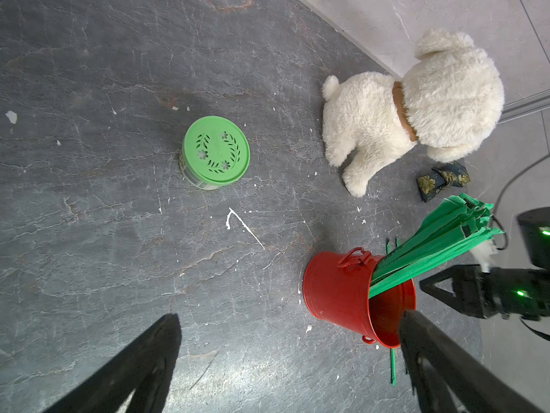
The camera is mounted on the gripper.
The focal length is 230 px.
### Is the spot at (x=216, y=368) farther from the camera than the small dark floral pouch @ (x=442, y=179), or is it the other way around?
the small dark floral pouch @ (x=442, y=179)

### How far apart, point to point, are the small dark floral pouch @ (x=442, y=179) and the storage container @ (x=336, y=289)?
452 mm

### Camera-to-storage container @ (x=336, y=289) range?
276 mm

